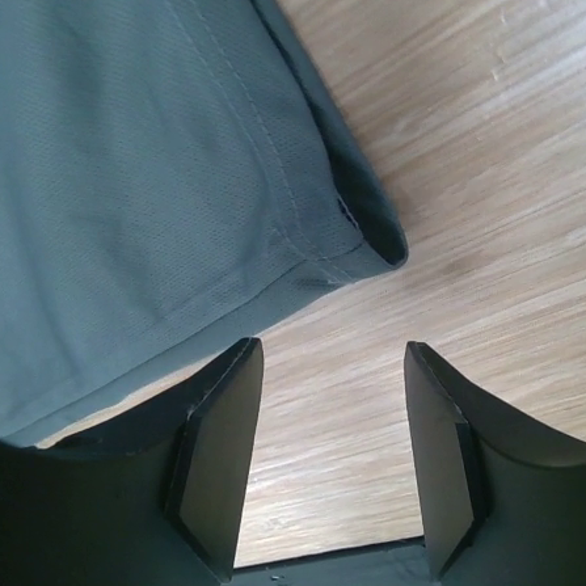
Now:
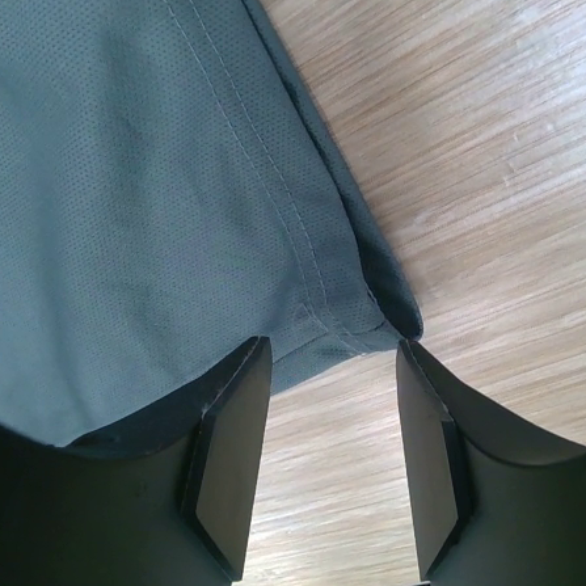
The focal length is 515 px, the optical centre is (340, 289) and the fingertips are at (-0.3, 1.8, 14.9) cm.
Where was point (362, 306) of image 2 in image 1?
[336, 224]
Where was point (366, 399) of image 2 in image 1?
[357, 336]
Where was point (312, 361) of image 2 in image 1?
[293, 293]
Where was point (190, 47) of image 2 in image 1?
out of view
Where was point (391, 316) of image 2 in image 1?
[373, 240]
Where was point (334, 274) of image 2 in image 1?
[306, 192]
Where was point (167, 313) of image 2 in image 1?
[141, 249]
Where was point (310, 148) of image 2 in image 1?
[270, 48]
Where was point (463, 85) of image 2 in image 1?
out of view
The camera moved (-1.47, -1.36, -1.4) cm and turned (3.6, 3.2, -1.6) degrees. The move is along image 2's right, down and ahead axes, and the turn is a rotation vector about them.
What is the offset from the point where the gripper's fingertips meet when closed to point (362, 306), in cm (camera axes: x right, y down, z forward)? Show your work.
In image 1: (336, 224)
Lens distortion: small
Without the rotation = (336, 224) rotated by (-3.6, -3.2, 1.6) degrees = (309, 256)
Disparity in x = 309 − 362 = -53 px
Pixels from centre = 309 − 340 = -31 px
Depth = (focal length × move right − pixels from centre × move ahead) ÷ disparity = (515 × (-1.47) − (-31) × (-1.4)) ÷ (-53) = (-757.05 − 43.4) ÷ (-53) = -800.45 ÷ (-53) = 15.1 cm
Right of the camera = (x − centre x) × depth ÷ focal length = (362 − 340) × 15.1 ÷ 515 = 0.6 cm
Down from the camera = (y − centre y) × depth ÷ focal length = (306 − 289) × 15.1 ÷ 515 = 0.5 cm
Offset = (right, down, depth) − fingertips = (0.6, 0.5, 15.1) − (-0.3, 1.8, 14.9) = (0.9, -1.3, 0.2) cm
Would closing now pinch that exact spot? maybe
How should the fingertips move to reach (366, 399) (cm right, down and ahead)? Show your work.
In image 1: (357, 336)
Lens distortion: small
Without the rotation = (357, 336) rotated by (-3.6, -3.2, 1.6) degrees = (326, 369)
Disparity in x = 326 − 366 = -40 px
Pixels from centre = 326 − 340 = -14 px
Depth = (focal length × move right − pixels from centre × move ahead) ÷ disparity = (515 × (-1.47) − (-14) × (-1.4)) ÷ (-40) = (-757.05 − 19.6) ÷ (-40) = -776.65 ÷ (-40) = 19.4 cm
Right of the camera = (x − centre x) × depth ÷ focal length = (366 − 340) × 19.4 ÷ 515 = 1.0 cm
Down from the camera = (y − centre y) × depth ÷ focal length = (399 − 289) × 19.4 ÷ 515 = 4.1 cm
Offset = (right, down, depth) − fingertips = (1.0, 4.1, 19.4) − (-0.3, 1.8, 14.9) = (1.3, 2.3, 4.5) cm
Would closing now pinch that exact spot? no
